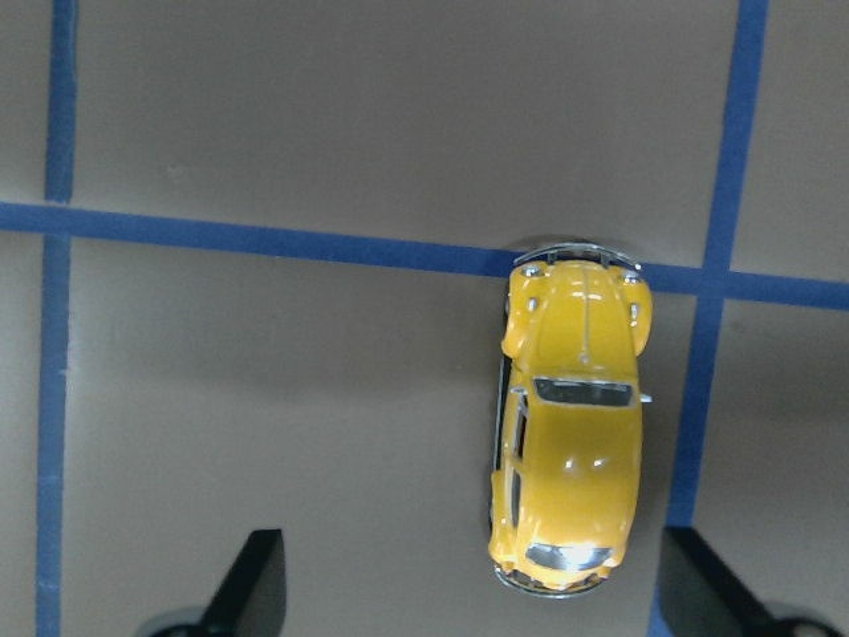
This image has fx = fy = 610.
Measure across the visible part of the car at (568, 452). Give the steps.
Real span: about 12.9 cm
Edge pixels: (557, 598), (586, 243)
Span in pixels = sqrt((586 - 557)^2 + (598 - 243)^2) = 356 px
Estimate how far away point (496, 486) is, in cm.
21.8
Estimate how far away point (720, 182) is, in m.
0.218
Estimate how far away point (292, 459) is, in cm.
23.2
